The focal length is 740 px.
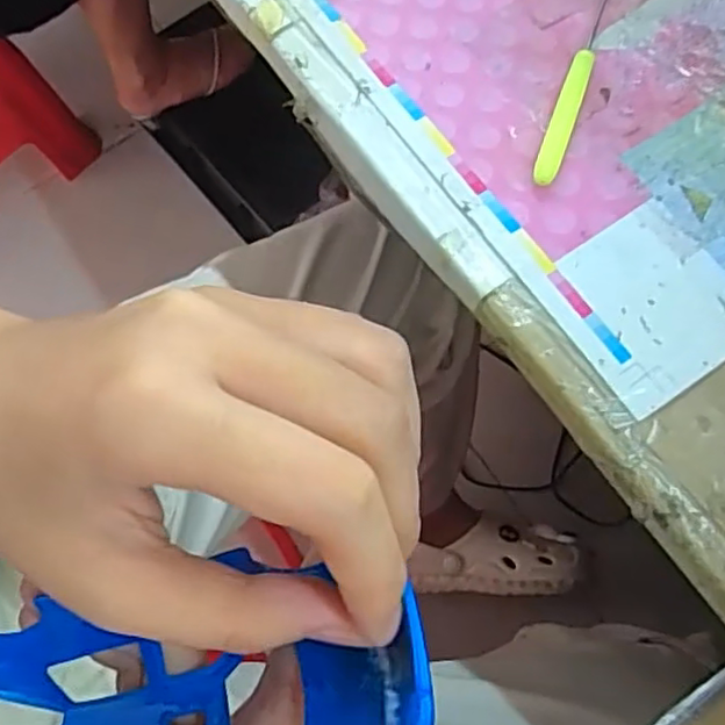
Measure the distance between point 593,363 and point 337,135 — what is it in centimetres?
13.2

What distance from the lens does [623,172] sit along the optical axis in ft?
0.898

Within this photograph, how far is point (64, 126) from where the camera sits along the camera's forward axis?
1.076 metres

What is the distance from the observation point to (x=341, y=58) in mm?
294

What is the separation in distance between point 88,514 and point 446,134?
20.2 cm

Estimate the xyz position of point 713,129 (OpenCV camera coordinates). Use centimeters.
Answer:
(13.5, -9.0, 28.1)

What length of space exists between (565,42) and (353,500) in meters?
0.244

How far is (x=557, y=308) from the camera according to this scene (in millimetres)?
258

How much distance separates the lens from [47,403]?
13.7 centimetres

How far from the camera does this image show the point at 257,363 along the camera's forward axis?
13.6 cm

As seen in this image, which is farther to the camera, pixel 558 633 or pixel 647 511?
pixel 558 633

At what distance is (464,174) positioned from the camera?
0.278m

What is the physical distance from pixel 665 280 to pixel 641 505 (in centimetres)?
7.9

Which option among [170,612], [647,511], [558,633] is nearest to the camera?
[170,612]

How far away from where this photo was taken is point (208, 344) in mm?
134

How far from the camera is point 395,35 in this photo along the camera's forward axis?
0.977 feet

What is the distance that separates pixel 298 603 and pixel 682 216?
0.665 feet

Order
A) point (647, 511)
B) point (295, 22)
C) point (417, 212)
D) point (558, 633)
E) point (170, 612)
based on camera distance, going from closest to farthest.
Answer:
point (170, 612), point (647, 511), point (417, 212), point (295, 22), point (558, 633)

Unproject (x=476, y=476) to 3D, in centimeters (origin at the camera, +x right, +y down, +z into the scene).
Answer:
(15.1, 15.0, 99.1)

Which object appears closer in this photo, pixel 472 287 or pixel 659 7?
pixel 472 287

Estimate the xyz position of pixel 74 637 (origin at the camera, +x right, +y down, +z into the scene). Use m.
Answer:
(-0.072, 0.069, 0.189)

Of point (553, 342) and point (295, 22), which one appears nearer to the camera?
point (553, 342)

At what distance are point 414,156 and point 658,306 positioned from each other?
10.4cm
